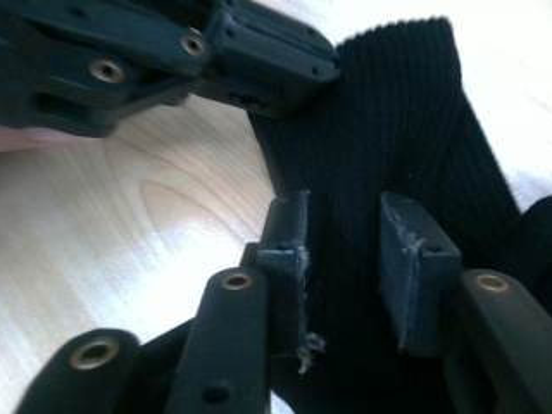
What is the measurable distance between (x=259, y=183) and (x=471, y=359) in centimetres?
9.4

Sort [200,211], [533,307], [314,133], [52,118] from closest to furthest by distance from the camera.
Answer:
[533,307]
[52,118]
[314,133]
[200,211]

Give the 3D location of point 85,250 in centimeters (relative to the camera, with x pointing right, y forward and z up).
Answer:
(-7.3, 15.0, -1.7)

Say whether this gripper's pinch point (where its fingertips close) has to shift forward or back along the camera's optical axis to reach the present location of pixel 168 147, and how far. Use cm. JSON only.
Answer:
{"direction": "forward", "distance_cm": 4.1}

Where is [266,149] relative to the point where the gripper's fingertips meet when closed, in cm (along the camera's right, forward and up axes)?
(-2.0, 1.4, 2.6)

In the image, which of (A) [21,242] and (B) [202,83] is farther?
(A) [21,242]

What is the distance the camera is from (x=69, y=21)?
0.254 ft

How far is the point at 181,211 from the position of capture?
14.4 centimetres

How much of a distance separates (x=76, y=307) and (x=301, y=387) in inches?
3.74

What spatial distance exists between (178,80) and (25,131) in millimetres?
41

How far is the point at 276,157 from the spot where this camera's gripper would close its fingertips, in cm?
2.8

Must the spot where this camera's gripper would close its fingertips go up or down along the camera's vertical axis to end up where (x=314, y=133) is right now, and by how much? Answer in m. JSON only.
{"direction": "up", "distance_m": 0.028}

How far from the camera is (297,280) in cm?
7.3

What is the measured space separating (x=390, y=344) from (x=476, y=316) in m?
0.035

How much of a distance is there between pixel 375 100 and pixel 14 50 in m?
0.082

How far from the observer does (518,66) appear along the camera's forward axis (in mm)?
126

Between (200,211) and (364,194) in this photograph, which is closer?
(364,194)

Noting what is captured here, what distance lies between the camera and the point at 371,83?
0.105m

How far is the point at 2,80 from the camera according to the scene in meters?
0.077

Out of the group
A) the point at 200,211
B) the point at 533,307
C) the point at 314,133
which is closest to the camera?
the point at 533,307

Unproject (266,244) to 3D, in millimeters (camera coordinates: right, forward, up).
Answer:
(-2, 77, -8)

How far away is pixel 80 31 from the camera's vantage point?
0.078 m

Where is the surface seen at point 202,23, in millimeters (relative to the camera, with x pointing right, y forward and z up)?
(-21, 109, 52)

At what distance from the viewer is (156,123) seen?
6.17 inches

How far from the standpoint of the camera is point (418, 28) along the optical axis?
105 millimetres

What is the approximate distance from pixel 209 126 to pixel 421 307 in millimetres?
108

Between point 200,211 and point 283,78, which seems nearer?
point 283,78
